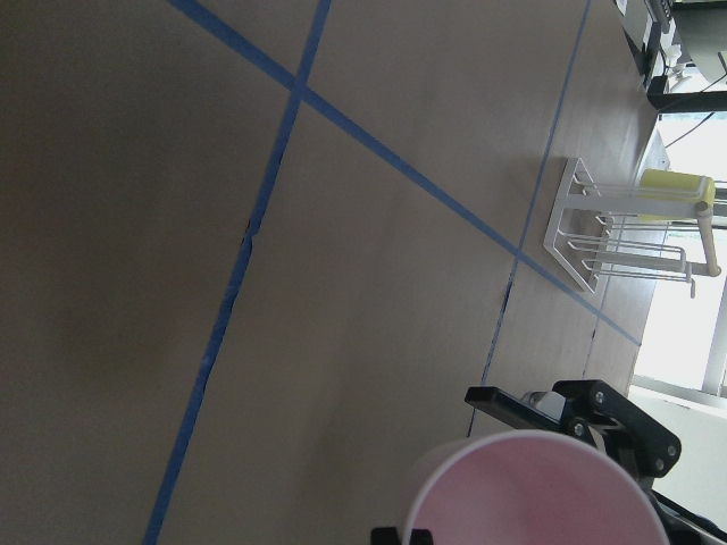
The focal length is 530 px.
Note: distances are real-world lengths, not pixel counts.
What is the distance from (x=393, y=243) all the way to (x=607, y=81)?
1.746ft

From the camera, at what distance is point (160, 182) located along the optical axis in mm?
283

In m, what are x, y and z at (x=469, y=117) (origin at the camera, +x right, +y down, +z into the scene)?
(0.101, -0.152, 0.506)

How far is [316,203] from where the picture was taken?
373mm

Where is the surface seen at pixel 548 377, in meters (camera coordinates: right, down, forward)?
(0.280, 0.155, 0.803)

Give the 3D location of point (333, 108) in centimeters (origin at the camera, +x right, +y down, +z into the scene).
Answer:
(-2.2, -11.7, 37.0)

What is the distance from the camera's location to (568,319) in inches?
32.50

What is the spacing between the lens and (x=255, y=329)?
0.35 metres

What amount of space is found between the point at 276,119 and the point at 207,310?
0.417 feet

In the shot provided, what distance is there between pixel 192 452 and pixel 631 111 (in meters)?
0.88

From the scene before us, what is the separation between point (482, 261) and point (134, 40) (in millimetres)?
411

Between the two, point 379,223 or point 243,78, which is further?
point 379,223

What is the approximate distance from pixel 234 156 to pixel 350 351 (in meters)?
0.19

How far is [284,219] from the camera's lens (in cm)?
35.3

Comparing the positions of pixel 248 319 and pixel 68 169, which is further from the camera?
pixel 248 319

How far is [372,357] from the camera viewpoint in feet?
1.49

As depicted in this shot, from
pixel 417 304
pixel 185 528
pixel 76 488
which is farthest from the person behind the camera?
pixel 417 304

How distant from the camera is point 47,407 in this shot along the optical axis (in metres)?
0.26

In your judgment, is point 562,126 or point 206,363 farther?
point 562,126

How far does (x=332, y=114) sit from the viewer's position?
370 mm

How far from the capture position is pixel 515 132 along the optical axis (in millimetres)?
582

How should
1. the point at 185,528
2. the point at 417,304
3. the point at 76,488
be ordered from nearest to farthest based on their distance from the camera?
the point at 76,488 → the point at 185,528 → the point at 417,304

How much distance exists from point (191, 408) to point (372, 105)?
0.25 meters
